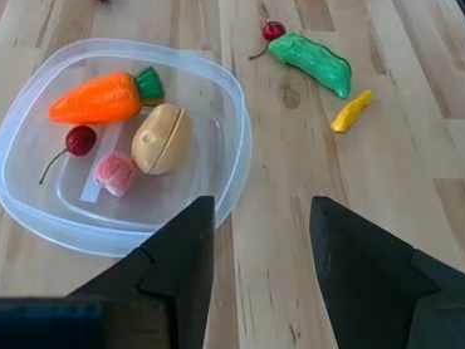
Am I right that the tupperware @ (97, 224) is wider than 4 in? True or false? True.
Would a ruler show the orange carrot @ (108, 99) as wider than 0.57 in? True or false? True.
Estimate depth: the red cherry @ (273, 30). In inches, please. Approximately 16.3 in.
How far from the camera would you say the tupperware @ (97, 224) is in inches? Approximately 11.2 in.
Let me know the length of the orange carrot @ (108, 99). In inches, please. Approximately 3.3 in.
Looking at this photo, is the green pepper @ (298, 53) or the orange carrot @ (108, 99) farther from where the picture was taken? The green pepper.
